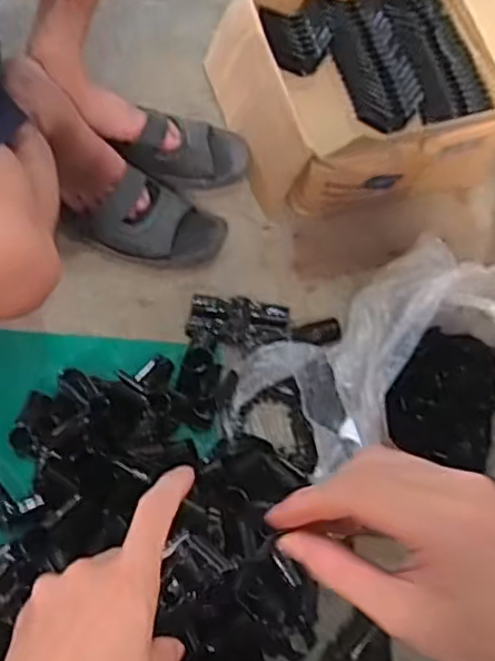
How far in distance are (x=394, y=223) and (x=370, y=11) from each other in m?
0.303

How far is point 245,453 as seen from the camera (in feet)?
2.592

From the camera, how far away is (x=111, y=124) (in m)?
0.939

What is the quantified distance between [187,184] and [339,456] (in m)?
0.425

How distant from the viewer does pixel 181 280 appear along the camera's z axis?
92.9 centimetres

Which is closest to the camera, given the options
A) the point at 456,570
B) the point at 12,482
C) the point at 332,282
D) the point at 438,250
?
the point at 456,570

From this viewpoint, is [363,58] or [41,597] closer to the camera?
[41,597]

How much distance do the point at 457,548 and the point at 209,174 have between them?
2.506 feet

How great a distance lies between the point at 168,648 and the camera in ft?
1.198

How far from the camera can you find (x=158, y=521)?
356 millimetres

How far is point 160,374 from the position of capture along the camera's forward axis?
2.802 feet

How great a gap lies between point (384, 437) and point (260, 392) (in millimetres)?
167

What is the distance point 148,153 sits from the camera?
943 millimetres

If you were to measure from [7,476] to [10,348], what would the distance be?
0.166 m

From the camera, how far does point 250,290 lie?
1.000 meters

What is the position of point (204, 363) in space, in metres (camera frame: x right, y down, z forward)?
(-0.057, 0.043, 0.865)

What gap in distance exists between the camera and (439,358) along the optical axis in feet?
2.856

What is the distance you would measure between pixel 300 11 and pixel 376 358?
54.1 centimetres

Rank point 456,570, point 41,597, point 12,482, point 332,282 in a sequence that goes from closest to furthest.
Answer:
1. point 456,570
2. point 41,597
3. point 12,482
4. point 332,282

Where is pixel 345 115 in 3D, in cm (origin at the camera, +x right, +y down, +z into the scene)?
(12.9, -29.4, 101.3)

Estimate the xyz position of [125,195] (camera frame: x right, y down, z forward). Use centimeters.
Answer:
(-16.9, -18.2, 93.3)

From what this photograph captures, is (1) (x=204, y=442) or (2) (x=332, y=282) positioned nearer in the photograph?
(1) (x=204, y=442)

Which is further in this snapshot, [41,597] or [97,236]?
[97,236]
